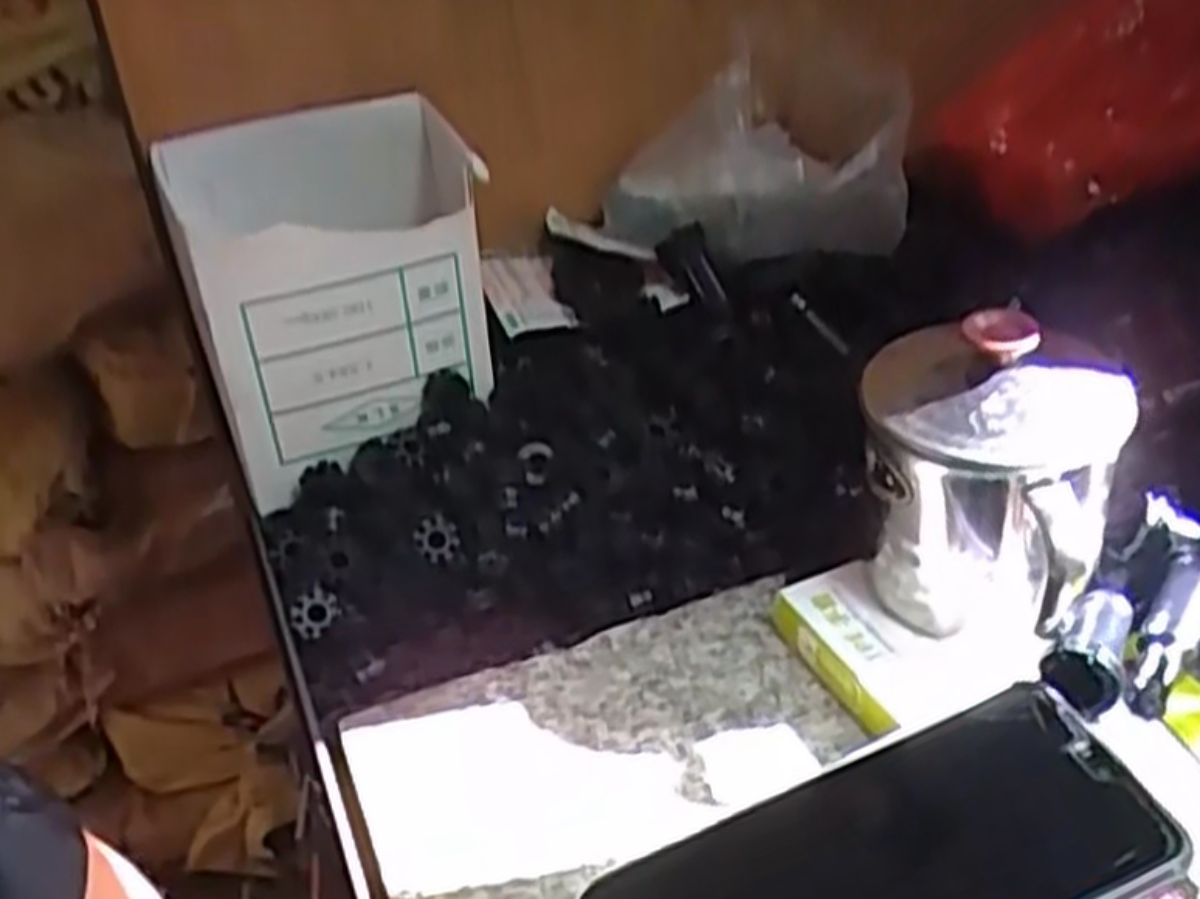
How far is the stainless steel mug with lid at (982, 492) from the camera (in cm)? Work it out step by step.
Opposite edges: (991, 308), (991, 617)
Physical size ≈ 9.9 cm
Size in the image = 617 - 308 = 309 px
Focal length ≈ 1230 px
Depth = focal length · physical size / size in the image = 1230 · 9.9 / 309 = 39.4 cm
